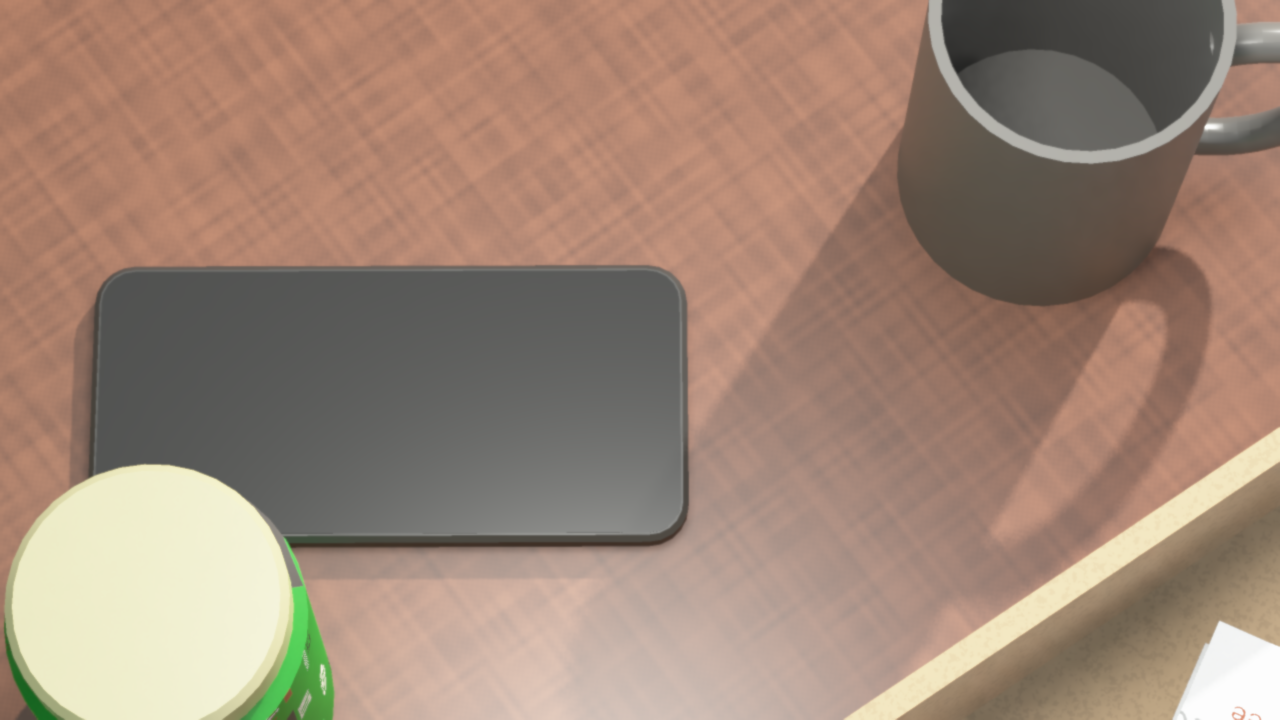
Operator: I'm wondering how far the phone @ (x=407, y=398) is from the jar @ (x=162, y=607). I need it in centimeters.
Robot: About 14.2 cm
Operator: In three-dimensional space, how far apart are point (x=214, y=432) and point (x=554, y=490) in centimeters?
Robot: About 8.9 cm
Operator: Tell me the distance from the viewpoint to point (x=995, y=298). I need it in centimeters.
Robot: About 104.1 cm
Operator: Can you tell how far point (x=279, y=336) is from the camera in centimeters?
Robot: About 103.0 cm
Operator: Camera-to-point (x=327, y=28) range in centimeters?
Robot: About 106.3 cm
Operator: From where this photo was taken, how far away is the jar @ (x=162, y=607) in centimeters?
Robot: About 89.9 cm
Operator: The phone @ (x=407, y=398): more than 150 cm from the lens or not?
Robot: No
